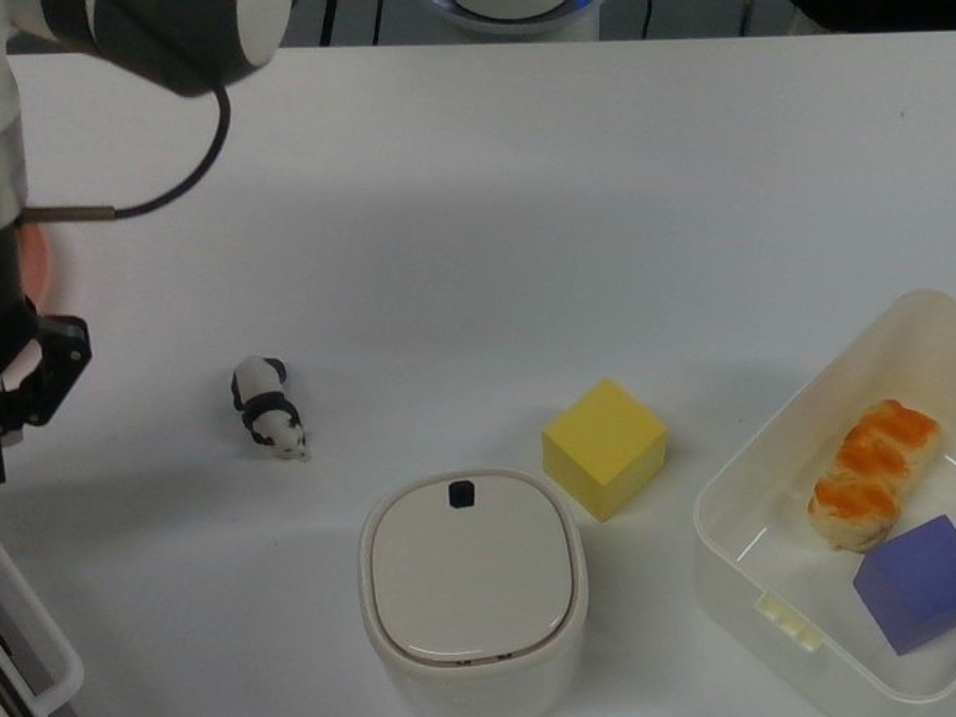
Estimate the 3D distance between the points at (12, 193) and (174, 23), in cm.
11.1
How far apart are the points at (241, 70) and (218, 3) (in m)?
0.04
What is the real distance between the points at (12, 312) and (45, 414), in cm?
6.9
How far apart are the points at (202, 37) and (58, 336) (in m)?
0.19
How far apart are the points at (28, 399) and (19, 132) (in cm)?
16.9
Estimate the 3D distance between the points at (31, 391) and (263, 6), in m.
0.26
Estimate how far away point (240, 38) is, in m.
0.56
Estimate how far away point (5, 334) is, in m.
0.65
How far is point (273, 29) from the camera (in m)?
0.58
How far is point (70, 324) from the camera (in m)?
0.68
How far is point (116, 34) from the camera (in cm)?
55.9
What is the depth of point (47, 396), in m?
0.69
